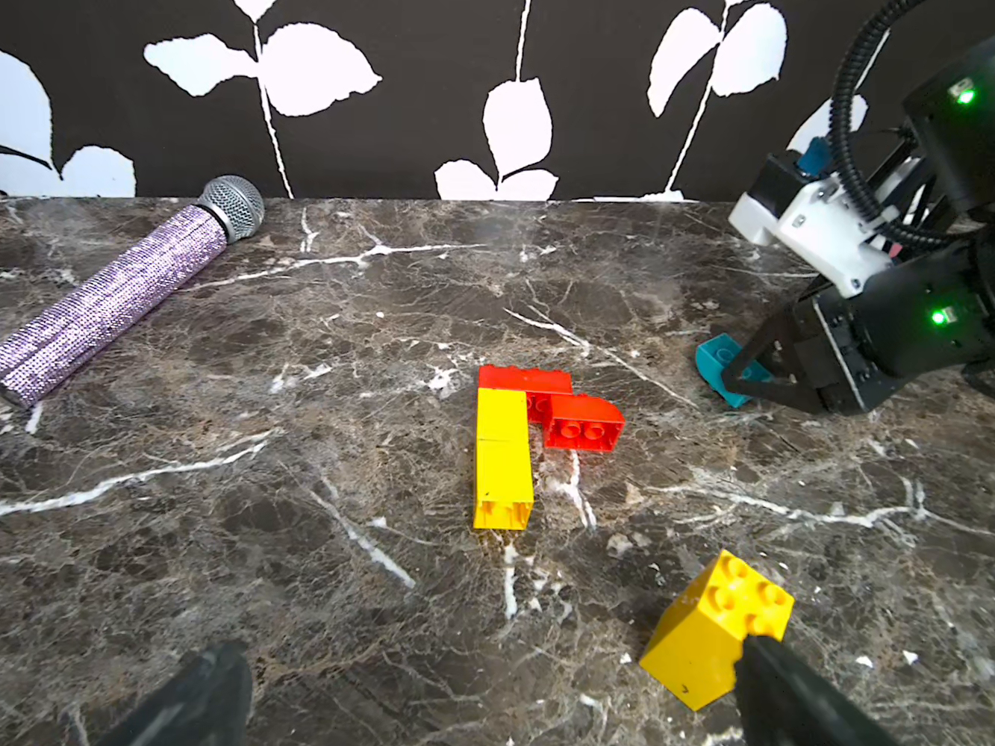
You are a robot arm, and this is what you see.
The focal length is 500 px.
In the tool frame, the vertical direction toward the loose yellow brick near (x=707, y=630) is down.
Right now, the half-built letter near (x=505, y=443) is 20.7 centimetres from the gripper tips.
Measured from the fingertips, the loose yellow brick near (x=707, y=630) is 15.2 centimetres away.
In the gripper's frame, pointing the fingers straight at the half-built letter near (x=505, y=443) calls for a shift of 1.3 centimetres to the right and 8.3 centimetres down.
